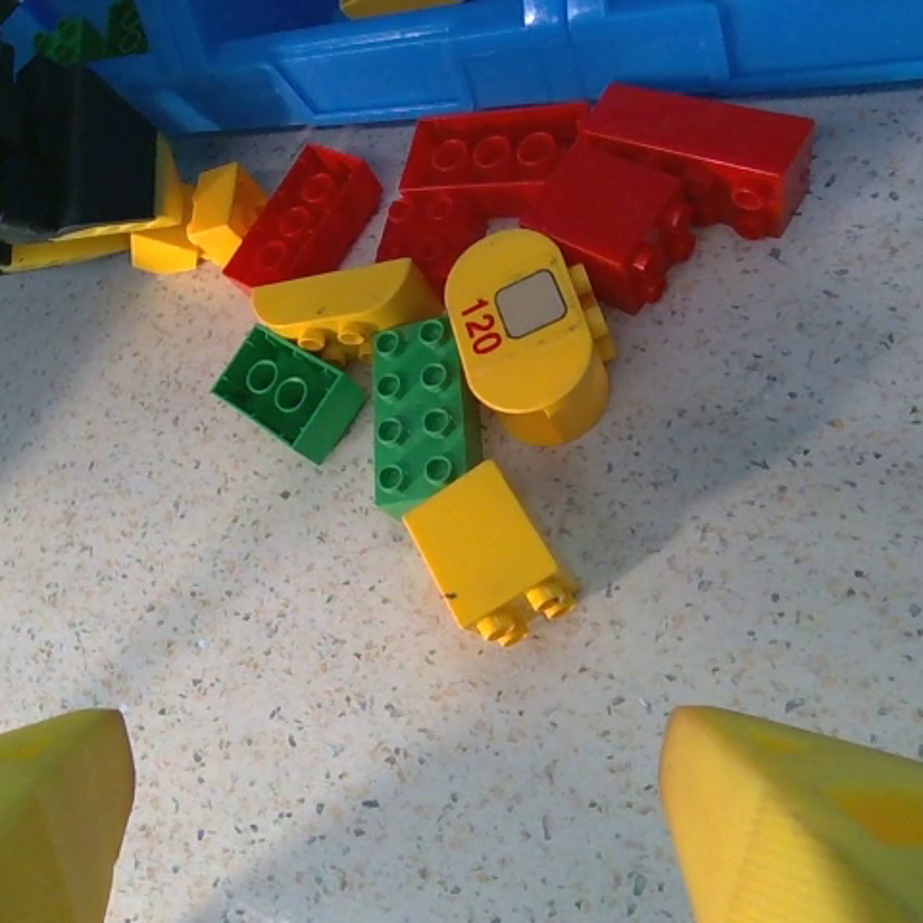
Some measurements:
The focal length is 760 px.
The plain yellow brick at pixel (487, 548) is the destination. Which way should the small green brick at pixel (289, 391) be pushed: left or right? right
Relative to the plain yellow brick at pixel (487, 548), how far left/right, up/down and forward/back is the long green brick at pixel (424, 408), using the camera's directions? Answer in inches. 0.6 left / 1.6 up / 1.5 forward
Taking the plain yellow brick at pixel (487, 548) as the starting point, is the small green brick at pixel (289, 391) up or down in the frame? up
